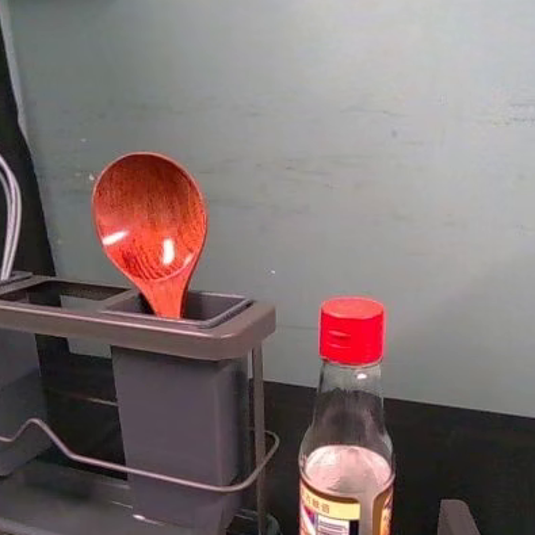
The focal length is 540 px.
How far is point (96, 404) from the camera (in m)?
0.525
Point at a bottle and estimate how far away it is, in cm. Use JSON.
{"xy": [346, 450], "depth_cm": 24.3}
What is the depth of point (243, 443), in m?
0.273
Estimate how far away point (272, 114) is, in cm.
77.4
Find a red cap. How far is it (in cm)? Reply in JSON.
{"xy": [352, 321], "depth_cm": 22.3}
